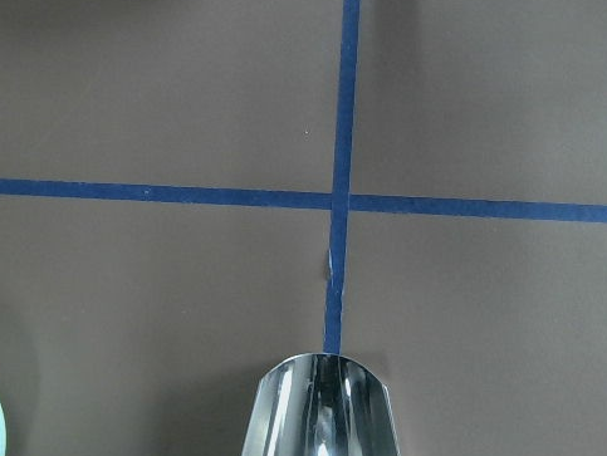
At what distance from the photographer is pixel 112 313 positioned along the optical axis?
1.165ft

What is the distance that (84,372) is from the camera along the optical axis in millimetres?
353

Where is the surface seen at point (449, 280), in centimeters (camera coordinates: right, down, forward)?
(8.5, 3.1, 34.0)

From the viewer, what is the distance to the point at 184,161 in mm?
359

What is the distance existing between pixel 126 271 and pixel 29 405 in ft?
0.330

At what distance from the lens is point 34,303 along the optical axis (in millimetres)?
360

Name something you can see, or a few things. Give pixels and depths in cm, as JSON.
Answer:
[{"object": "empty metal scoop", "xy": [321, 445], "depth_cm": 31.6}]

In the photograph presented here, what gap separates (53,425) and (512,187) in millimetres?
310

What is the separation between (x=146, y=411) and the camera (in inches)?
13.70

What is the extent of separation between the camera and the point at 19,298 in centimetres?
36.1

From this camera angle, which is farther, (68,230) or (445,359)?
(68,230)

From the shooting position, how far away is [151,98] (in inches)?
14.35

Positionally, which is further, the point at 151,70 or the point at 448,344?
the point at 151,70

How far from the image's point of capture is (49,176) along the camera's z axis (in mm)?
366

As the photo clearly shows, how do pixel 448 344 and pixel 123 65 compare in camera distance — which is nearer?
pixel 448 344

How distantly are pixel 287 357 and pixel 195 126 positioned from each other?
0.499 ft

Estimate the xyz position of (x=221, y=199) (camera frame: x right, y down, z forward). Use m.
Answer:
(-0.050, -0.018, 0.355)

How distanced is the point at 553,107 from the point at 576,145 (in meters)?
0.026
